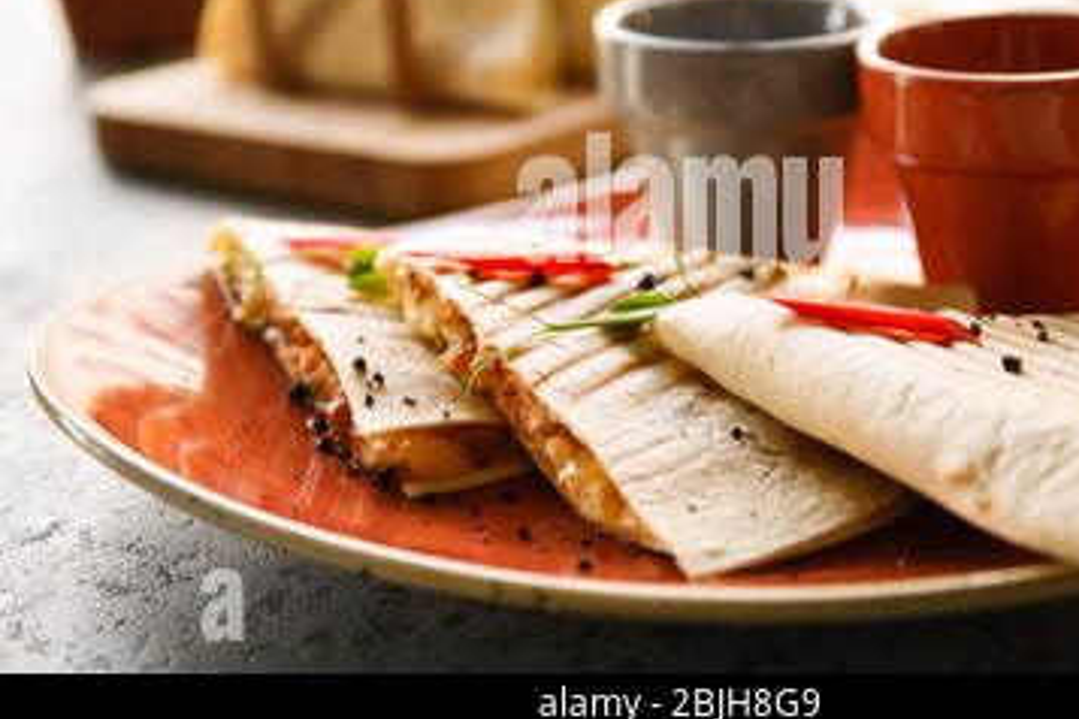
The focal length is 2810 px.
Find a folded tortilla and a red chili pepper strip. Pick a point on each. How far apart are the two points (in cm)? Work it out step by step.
Folded tortilla: at (1020, 421), depth: about 49.6 cm
Red chili pepper strip: at (884, 321), depth: about 54.3 cm
Offset across the image: about 2.6 cm
Depth offset = 54.3 - 49.6 = 4.7 cm
Total distance = sqrt(offset across the image^2 + depth offset^2) = sqrt(2.6^2 + 4.7^2) = 5.4 cm
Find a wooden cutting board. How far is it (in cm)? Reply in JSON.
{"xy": [333, 140], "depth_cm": 83.3}
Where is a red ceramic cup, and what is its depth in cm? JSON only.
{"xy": [1026, 146], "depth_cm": 58.9}
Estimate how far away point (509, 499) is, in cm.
53.9
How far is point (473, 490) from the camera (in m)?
0.544
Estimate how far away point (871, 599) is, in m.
0.471
